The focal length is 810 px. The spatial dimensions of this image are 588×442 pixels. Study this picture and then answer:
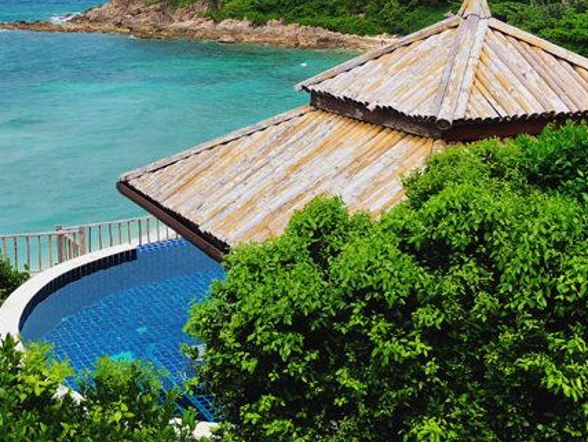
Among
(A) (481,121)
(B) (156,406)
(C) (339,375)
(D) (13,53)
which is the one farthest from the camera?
(D) (13,53)

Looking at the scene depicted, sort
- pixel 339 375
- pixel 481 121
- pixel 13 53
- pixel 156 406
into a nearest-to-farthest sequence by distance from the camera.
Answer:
pixel 156 406, pixel 339 375, pixel 481 121, pixel 13 53

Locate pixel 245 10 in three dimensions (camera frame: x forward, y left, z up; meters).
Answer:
(69.26, 4.21, 18.41)

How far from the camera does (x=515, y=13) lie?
5176cm

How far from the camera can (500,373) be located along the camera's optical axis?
5565 millimetres

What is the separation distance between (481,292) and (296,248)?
1407 millimetres

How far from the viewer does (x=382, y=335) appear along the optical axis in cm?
567

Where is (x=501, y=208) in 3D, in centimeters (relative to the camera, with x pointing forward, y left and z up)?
(568, -142, 9)

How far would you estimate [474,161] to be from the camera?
21.9 ft

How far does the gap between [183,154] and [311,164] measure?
207 centimetres

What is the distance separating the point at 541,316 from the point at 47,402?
3229 millimetres

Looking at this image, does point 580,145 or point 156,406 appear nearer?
point 156,406

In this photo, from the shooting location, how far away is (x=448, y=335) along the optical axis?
573 cm

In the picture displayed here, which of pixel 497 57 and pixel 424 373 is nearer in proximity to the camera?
pixel 424 373

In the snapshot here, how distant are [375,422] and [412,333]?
0.69m

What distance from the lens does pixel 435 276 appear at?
5.73 meters

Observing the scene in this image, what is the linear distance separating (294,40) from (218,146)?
55630 millimetres

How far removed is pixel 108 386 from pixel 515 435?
2.77 m

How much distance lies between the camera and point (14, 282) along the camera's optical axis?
11450 mm

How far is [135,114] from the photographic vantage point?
42358 mm

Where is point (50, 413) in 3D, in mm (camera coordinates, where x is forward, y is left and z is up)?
(4570, 1381, -1089)

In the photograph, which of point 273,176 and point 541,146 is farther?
point 273,176

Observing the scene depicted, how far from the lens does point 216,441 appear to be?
5.97 meters
